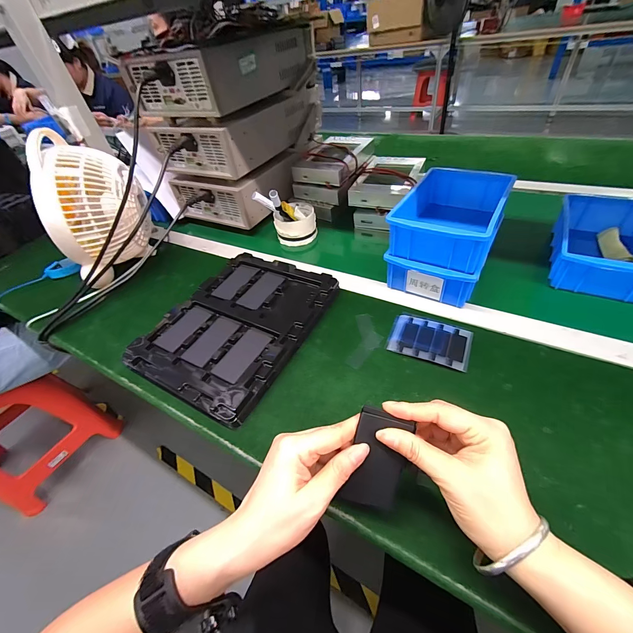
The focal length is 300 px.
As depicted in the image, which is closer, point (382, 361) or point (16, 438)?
point (382, 361)

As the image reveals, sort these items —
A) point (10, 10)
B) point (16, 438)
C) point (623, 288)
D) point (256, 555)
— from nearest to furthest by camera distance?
point (256, 555) → point (623, 288) → point (10, 10) → point (16, 438)

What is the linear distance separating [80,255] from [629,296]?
0.885 meters

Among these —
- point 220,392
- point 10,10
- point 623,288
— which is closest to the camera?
point 220,392

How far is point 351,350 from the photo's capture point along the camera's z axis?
1.403 feet

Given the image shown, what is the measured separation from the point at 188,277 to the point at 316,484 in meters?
0.504

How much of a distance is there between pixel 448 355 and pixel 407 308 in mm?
107

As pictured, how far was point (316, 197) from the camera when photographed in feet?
2.284

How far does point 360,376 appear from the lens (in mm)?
396

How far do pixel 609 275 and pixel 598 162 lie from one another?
54.4 cm

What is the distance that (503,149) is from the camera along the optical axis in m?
0.866

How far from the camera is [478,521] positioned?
0.650ft

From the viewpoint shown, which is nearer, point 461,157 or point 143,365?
point 143,365

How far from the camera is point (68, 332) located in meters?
0.521

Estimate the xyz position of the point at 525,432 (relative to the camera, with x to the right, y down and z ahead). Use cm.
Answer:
(22.7, 12.6, 33.0)

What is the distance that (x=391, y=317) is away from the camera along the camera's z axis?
463 mm

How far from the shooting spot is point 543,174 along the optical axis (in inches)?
29.49

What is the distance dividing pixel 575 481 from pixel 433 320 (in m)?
0.228

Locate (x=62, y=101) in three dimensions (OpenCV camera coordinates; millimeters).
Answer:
(-482, -407, 577)

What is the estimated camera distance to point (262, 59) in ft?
1.879

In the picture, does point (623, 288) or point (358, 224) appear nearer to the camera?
point (623, 288)

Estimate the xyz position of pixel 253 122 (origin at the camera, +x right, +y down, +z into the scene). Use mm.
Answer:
(-125, -387, 607)

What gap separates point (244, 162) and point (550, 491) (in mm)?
679
